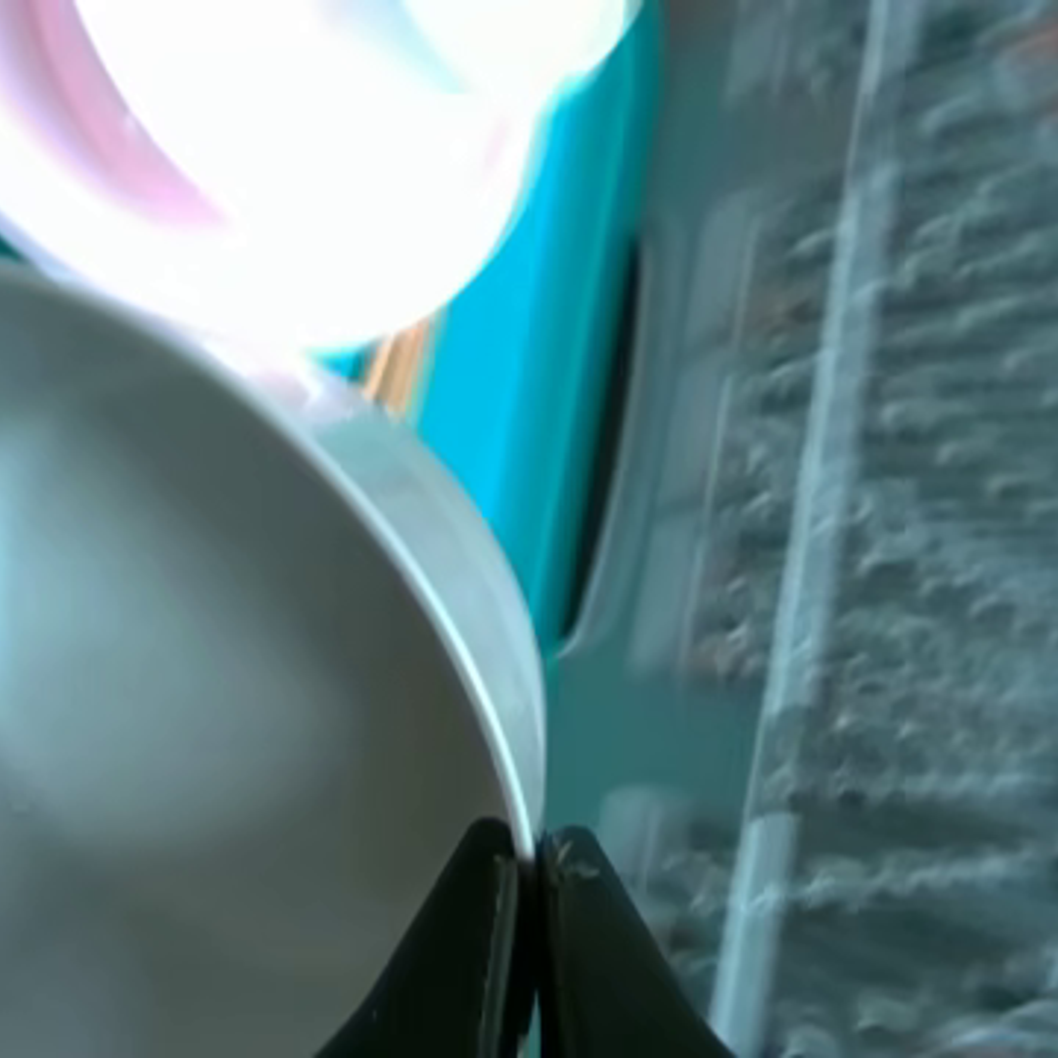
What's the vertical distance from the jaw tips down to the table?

I'd estimate 16.7 cm.

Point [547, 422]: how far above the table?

It's 0.0 cm up.

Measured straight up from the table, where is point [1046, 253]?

Its height is 2.8 cm.

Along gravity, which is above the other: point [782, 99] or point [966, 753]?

It's point [782, 99].

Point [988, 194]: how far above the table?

It's 2.2 cm up.

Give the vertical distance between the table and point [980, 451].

It's 1.7 cm up.

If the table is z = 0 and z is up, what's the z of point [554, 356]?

It's 0.0 cm up.

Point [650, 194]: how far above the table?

It's 1.5 cm up.

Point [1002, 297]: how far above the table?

Its height is 2.1 cm.

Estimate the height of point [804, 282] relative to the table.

Its height is 7.6 cm.

